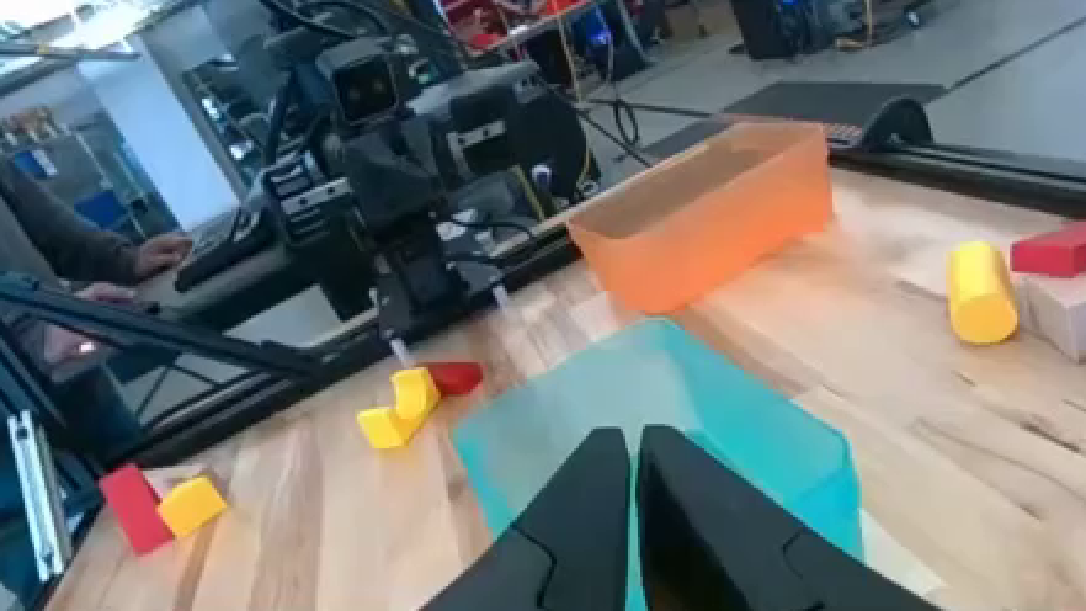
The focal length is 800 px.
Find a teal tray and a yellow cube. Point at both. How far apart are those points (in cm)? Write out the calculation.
Teal tray: at (648, 378), depth: about 43.5 cm
Yellow cube: at (193, 503), depth: about 59.8 cm
Gap in the image plane: about 34.3 cm
Depth gap = 59.8 - 43.5 = 16.3 cm
Total distance = sqrt(gap in the image plane^2 + depth gap^2) = sqrt(34.3^2 + 16.3^2) = 38.0 cm
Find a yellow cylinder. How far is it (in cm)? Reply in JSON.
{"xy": [981, 306], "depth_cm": 39.1}
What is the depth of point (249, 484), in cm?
63.2
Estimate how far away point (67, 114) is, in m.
4.18
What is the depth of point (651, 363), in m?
0.43
